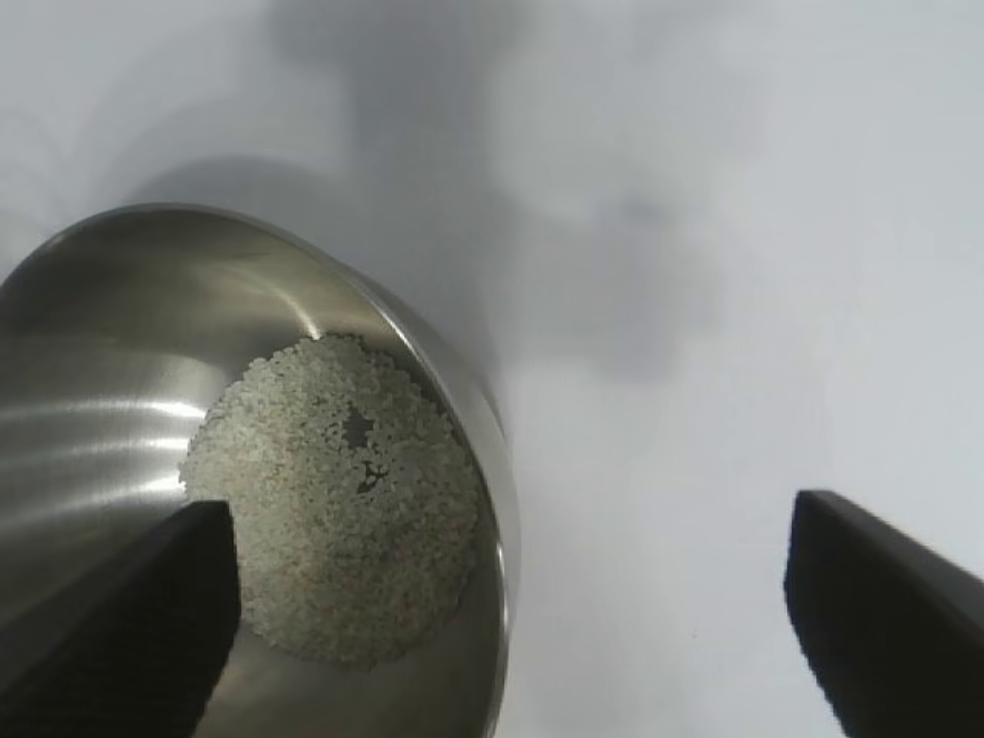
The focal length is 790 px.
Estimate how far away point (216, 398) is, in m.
0.32
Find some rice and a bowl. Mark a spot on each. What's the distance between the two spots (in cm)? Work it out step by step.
Rice: at (343, 472), depth ≈ 31.0 cm
Bowl: at (145, 308), depth ≈ 28.2 cm
Offset across the image ≈ 9.0 cm
Depth offset = 31.0 − 28.2 = 2.8 cm
Distance = √(offset across the image² + depth offset²) = √(9.0² + 2.8²) = 9.4 cm
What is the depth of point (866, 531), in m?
0.10
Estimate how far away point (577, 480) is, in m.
0.29
